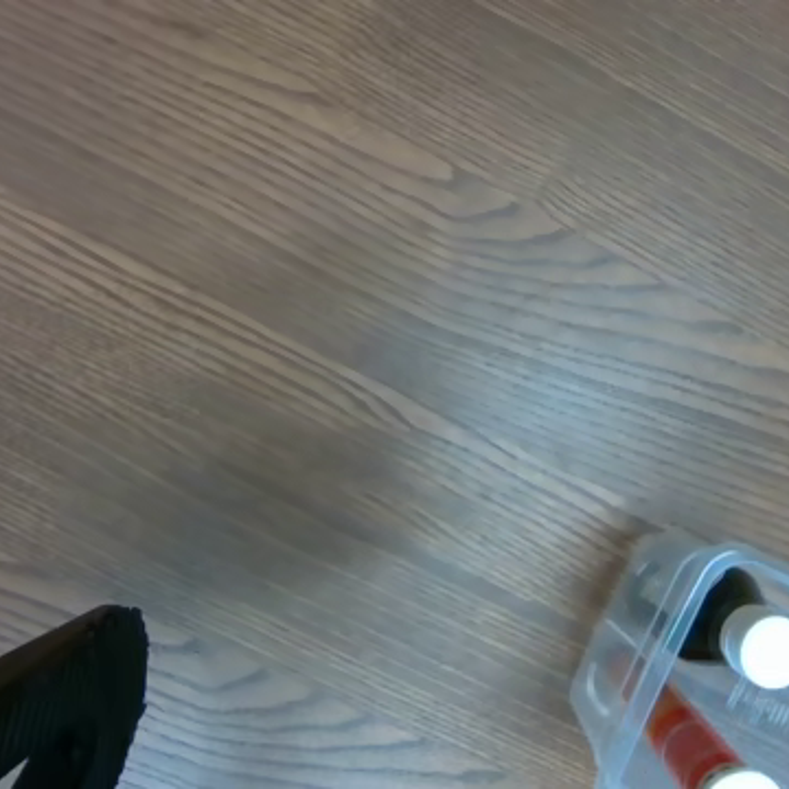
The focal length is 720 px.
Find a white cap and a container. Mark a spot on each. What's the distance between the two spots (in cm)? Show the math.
White cap: at (765, 645), depth ≈ 28.6 cm
Container: at (770, 722), depth ≈ 41.0 cm
Difference in the image plane ≈ 10.3 cm
Depth difference = 41.0 - 28.6 = 12.4 cm
Total distance = √(difference in the image plane² + depth difference²) = √(10.3² + 12.4²) = 16.1 cm
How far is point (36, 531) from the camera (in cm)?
35.5
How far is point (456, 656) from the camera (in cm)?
38.4
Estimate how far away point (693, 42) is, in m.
0.402
